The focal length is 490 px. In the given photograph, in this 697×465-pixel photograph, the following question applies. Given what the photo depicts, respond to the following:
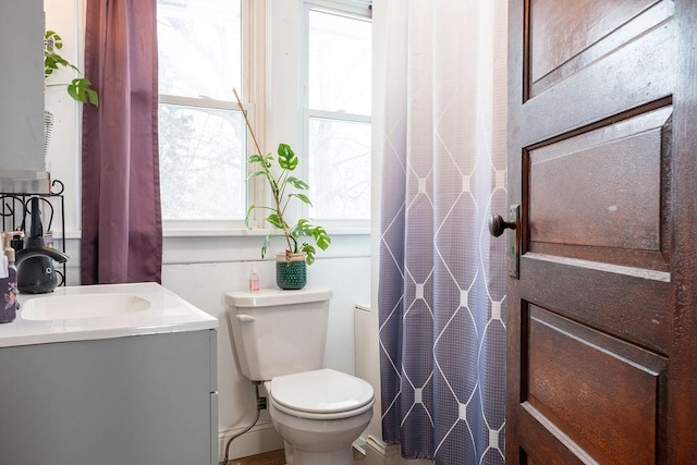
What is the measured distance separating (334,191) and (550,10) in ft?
5.31

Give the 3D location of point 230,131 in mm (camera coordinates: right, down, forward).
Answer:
(-514, -441, 2145)

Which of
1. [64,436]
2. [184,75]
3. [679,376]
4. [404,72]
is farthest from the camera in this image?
[184,75]

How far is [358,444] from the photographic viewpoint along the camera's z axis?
7.22 ft

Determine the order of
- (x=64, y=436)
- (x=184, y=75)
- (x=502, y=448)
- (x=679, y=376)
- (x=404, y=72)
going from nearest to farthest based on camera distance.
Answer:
(x=679, y=376)
(x=64, y=436)
(x=502, y=448)
(x=404, y=72)
(x=184, y=75)

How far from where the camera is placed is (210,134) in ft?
6.91

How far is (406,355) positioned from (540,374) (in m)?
0.82

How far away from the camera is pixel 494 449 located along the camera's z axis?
1332mm

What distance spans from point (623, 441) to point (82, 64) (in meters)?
1.95

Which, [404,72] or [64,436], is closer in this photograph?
[64,436]

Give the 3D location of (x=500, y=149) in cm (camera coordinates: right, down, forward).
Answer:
(41, -22, 133)

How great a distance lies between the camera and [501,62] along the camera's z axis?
1316mm

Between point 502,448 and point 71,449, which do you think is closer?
point 71,449

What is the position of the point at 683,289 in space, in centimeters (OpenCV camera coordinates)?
(35, 6, 52)

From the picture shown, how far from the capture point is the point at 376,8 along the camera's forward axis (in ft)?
6.25

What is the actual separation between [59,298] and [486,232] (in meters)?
1.23

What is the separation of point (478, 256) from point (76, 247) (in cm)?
140

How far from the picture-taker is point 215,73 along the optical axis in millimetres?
2117

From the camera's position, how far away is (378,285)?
185 centimetres

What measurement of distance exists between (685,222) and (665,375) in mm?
175

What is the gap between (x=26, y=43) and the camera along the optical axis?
103 cm

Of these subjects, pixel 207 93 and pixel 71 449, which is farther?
pixel 207 93

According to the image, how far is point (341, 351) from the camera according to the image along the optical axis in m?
2.30
